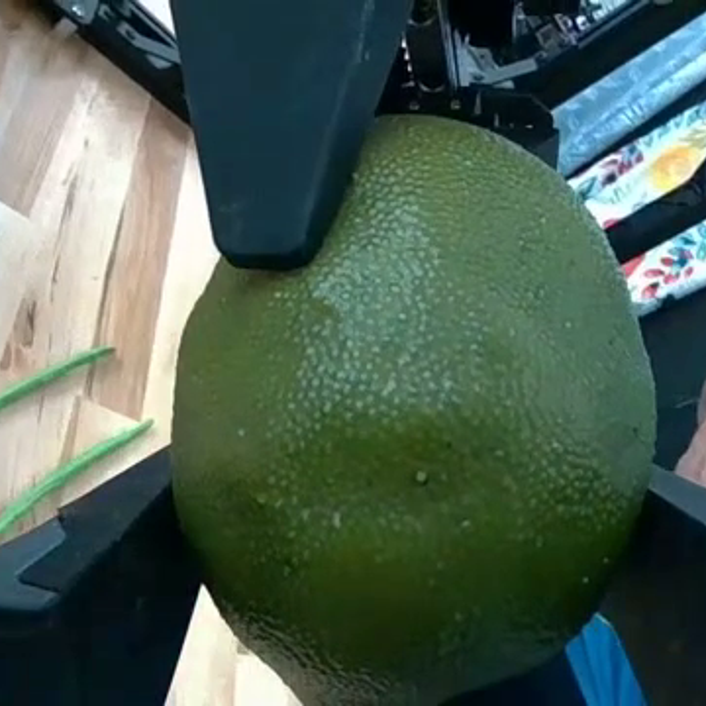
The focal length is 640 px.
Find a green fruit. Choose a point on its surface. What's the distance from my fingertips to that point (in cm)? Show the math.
Where the fingertips would meet: pixel (406, 469), depth ≈ 11.0 cm
Green fruit: pixel (414, 412), depth ≈ 7.0 cm
Forward = object depth - fingertip depth = 7.0 - 11.0 = -4.0 cm
Right of the fingertips ≈ -0.3 cm
Down from the fingertips ≈ -1.3 cm
Total distance = sqrt(forward^2 + right^2 + down^2) = sqrt((-4.0)^2 + (-0.3)^2 + (-1.3)^2) = 4.2 cm
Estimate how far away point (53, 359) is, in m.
0.356
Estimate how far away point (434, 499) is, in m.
0.071
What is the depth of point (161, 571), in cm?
8.0
